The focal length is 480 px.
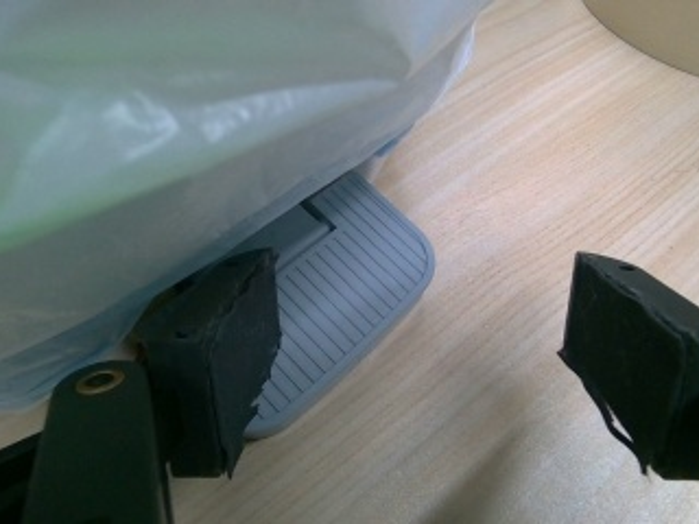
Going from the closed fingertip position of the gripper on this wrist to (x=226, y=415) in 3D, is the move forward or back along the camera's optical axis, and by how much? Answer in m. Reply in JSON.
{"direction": "back", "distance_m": 0.044}

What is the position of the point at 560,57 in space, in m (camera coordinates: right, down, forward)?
(0.087, -0.085, 0.189)

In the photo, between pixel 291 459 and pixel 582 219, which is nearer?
pixel 291 459

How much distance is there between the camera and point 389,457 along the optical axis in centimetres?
10.6

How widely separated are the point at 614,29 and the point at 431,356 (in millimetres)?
182

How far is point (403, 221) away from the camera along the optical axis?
0.128 m

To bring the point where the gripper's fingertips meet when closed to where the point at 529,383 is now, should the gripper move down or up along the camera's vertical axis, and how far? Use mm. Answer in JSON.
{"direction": "down", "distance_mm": 23}

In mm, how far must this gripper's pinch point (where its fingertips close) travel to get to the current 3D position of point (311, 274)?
29

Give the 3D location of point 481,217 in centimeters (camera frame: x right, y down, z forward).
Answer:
(4.1, -1.4, 14.4)

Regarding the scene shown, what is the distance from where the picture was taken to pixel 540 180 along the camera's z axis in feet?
0.500

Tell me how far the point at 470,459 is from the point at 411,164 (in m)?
0.091

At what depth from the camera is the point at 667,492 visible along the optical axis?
0.338 ft

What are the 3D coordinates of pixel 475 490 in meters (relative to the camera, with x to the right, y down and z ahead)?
(0.028, 0.051, 0.103)

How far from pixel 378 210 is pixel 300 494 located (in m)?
0.072

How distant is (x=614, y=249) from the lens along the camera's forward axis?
0.139 m

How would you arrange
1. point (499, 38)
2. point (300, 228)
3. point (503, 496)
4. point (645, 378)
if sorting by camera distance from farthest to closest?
point (499, 38)
point (300, 228)
point (503, 496)
point (645, 378)

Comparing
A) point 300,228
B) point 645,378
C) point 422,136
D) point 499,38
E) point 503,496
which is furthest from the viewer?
point 499,38

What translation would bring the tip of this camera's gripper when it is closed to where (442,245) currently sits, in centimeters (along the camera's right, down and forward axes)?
(0.9, -1.2, 2.5)

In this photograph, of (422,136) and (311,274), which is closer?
(311,274)

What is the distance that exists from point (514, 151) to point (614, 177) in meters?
0.035

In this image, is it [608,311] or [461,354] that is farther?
[461,354]

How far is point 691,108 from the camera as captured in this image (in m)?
0.176

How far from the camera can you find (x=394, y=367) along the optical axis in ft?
0.385

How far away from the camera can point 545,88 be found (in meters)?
0.178

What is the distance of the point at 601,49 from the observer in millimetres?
194

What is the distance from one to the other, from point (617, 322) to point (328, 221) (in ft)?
0.242
